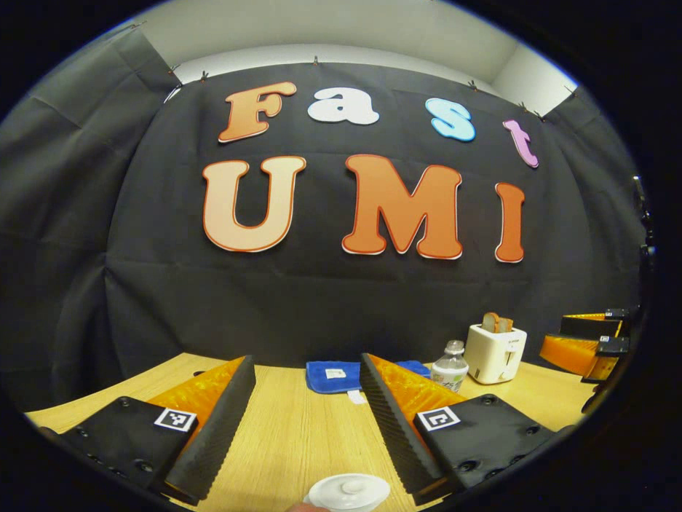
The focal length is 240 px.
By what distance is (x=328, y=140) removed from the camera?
0.63m

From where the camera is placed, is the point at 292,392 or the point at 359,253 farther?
the point at 359,253

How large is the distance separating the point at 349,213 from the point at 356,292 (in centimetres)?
24.3

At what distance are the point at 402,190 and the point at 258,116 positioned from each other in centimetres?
54.1

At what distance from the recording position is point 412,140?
2.123 ft

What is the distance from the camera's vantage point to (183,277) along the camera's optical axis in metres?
0.56

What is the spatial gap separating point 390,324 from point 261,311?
37.0 cm

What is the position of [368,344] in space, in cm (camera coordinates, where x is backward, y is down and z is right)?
(-63.6, 29.0, 8.8)

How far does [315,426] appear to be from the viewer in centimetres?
33.6

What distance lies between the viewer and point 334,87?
2.163 ft

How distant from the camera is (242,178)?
0.60 m

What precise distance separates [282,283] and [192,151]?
0.57 meters

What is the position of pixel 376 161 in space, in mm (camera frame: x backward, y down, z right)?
(-623, -310, 112)

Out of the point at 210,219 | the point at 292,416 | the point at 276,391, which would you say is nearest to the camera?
the point at 292,416

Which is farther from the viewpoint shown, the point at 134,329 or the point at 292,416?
the point at 134,329

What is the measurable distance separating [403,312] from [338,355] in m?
0.24

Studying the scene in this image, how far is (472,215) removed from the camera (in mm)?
637

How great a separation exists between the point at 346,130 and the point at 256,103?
34.1 cm

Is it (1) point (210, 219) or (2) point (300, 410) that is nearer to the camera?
(2) point (300, 410)

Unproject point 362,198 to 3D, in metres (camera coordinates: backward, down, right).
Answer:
(-0.622, -0.178, 0.063)

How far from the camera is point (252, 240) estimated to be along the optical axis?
60.0cm

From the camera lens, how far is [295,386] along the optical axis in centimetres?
51.4

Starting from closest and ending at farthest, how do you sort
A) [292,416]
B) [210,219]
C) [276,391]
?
[292,416]
[276,391]
[210,219]
